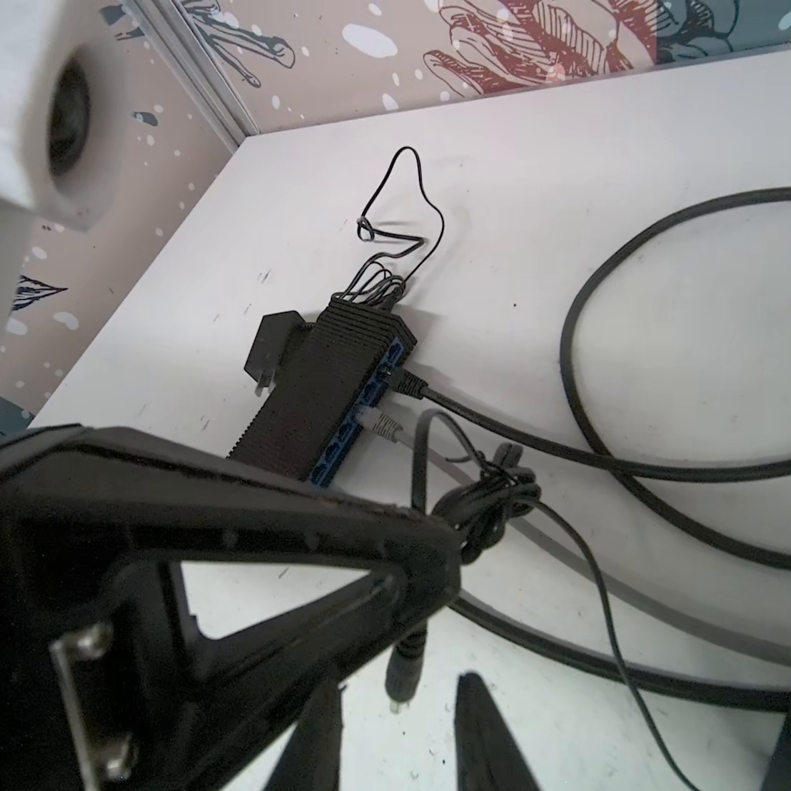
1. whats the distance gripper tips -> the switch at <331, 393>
About 22.6 cm.
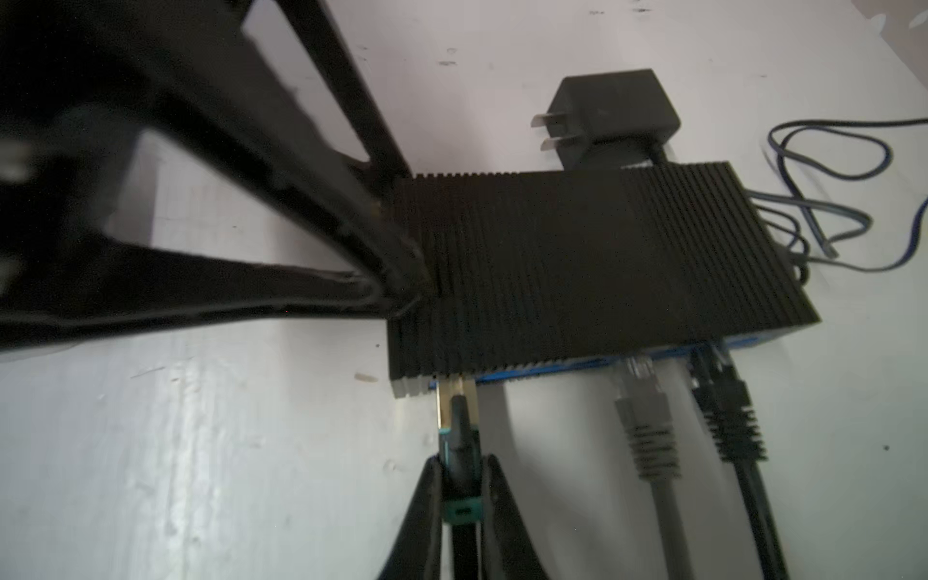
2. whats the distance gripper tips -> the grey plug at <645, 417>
About 5.9 cm.
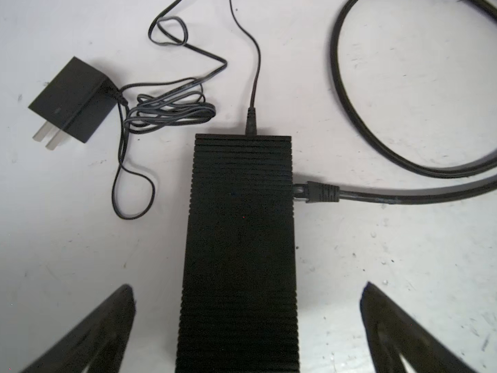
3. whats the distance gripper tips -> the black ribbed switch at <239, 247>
About 4.3 cm.
